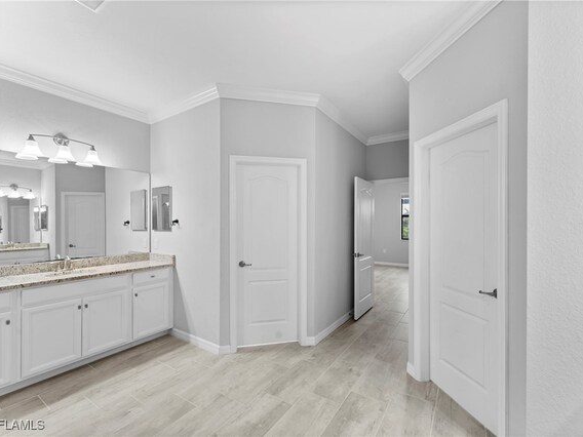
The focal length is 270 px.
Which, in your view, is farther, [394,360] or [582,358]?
[394,360]

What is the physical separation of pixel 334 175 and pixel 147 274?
2.49 metres

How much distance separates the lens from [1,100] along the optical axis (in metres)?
2.51

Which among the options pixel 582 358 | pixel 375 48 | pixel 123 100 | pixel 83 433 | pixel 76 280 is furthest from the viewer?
pixel 123 100

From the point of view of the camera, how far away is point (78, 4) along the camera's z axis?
5.79ft

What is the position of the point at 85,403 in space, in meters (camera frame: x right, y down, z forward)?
(-1.54, 1.39, 2.08)

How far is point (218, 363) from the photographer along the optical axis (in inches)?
104

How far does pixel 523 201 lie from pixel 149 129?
13.0ft

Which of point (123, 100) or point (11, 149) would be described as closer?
point (11, 149)

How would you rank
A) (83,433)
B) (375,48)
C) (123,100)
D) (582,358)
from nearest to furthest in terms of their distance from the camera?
1. (582,358)
2. (83,433)
3. (375,48)
4. (123,100)

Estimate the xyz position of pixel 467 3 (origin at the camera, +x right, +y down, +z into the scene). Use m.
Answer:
(1.11, -1.35, 1.64)

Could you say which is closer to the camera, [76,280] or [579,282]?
[579,282]

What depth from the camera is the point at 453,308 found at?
6.58 feet

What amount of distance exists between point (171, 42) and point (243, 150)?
1.08 m

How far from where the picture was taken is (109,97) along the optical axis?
3089 millimetres

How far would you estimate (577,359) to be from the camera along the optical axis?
0.86 meters

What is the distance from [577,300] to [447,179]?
1.34 m

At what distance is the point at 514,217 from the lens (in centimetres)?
143

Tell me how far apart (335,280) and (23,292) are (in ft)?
9.79

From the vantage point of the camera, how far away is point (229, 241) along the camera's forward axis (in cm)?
286

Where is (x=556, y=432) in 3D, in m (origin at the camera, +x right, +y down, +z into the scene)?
(0.92, 0.74, 0.89)

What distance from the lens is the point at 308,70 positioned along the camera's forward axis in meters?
2.48

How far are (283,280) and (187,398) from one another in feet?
4.49
